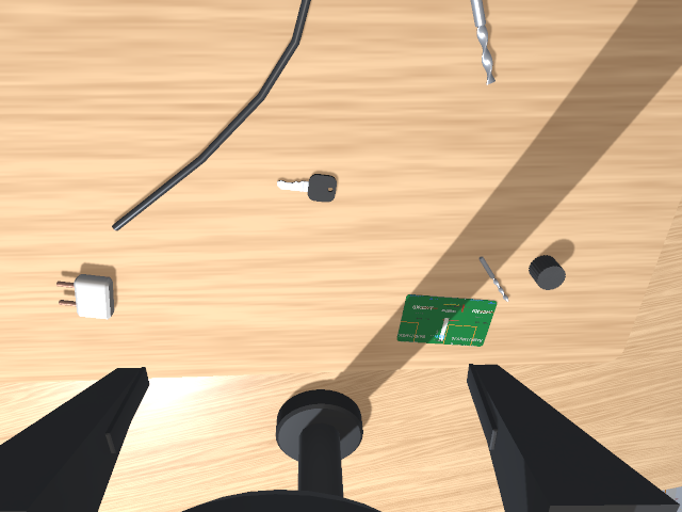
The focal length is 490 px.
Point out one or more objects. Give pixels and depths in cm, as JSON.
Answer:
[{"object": "charger", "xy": [91, 296], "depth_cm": 40.8}, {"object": "key", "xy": [313, 187], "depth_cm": 38.3}, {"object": "cap", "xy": [547, 272], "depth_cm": 41.5}, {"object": "card", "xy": [445, 320], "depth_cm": 45.8}]

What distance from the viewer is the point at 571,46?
0.344 metres

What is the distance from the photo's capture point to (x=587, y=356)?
491 mm

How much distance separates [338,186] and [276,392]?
230mm

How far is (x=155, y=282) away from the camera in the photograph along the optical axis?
421mm

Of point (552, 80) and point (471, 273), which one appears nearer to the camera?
point (552, 80)

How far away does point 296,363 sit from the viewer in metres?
0.475

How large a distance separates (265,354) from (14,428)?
0.909ft

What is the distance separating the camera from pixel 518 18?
333 millimetres

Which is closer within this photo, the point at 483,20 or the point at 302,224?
the point at 483,20

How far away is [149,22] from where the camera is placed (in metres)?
0.322

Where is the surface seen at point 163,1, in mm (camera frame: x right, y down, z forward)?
(-115, -165, 317)

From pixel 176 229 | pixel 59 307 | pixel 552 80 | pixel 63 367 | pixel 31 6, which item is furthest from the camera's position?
pixel 63 367

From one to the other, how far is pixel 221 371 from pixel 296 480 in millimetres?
185

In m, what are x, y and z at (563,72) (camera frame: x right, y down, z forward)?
(0.160, -0.133, 0.352)

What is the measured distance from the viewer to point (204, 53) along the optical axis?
0.334 metres

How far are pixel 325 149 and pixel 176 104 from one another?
0.112 m

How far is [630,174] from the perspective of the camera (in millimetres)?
395
